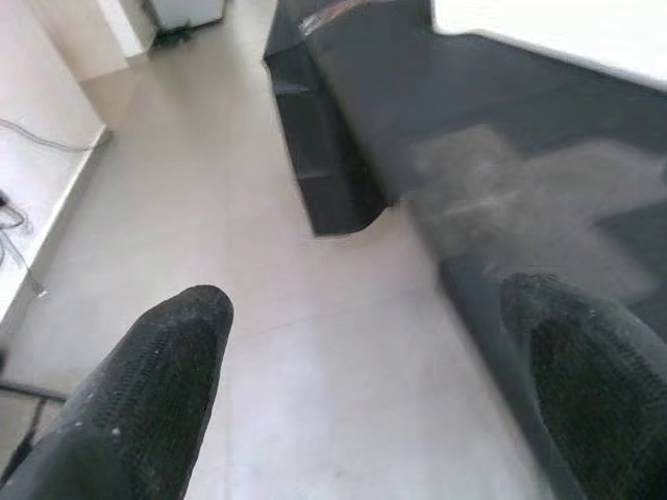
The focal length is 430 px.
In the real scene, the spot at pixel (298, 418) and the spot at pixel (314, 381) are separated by 3.4 inches, point to point.
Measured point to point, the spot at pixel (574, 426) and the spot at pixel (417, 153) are 9.4 inches apart.
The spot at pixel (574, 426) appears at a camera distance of 2.9 inches.
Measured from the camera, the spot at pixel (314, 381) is 36.8 inches away.
